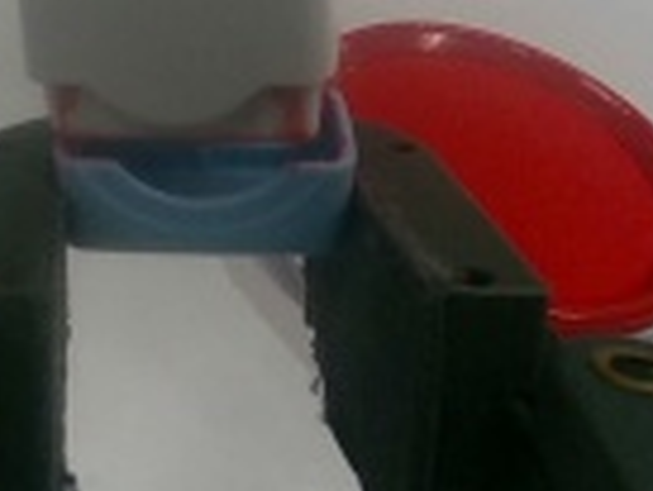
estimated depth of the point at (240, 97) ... 8.4 cm
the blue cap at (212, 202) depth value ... 8.6 cm
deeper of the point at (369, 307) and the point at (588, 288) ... The point at (588, 288)
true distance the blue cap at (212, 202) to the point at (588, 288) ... 10.7 cm
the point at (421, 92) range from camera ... 20.2 cm
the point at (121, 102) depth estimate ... 8.3 cm
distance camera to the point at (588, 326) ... 17.2 cm
